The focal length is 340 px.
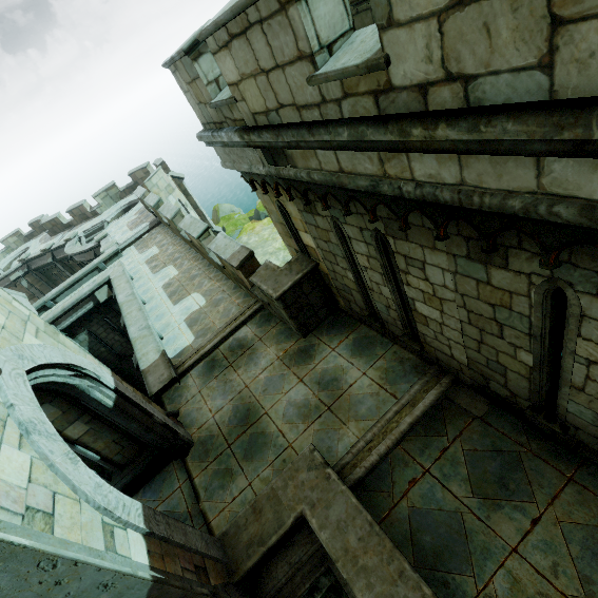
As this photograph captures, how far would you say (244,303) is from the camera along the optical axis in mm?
10790

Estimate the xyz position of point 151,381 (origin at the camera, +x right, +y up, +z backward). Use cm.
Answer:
(-400, -223, -898)

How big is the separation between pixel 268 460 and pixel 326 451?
3.84 feet

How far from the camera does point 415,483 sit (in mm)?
5163

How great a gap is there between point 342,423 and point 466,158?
4.97m

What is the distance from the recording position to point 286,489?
5.20 meters

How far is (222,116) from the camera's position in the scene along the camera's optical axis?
570 centimetres

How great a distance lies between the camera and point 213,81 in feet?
18.1

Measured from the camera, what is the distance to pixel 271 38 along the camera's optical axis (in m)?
3.44

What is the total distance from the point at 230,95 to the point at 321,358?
526 centimetres

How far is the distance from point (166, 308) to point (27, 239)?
3431cm

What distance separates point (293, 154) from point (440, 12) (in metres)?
2.70

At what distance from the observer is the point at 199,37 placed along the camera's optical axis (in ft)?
14.4

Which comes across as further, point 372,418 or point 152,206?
point 152,206

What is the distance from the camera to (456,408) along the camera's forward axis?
5695mm

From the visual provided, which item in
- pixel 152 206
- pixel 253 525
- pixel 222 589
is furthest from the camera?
pixel 152 206

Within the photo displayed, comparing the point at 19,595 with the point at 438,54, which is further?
the point at 19,595

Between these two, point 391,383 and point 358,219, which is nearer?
point 358,219

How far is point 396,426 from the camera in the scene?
19.0 ft

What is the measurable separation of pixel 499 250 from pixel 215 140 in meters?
5.14

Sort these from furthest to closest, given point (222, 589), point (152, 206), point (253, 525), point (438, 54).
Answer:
point (152, 206), point (253, 525), point (222, 589), point (438, 54)

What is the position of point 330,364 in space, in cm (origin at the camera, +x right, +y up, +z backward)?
(68, -143, -733)

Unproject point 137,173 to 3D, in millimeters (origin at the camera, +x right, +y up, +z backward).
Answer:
(-13910, 10768, -28767)
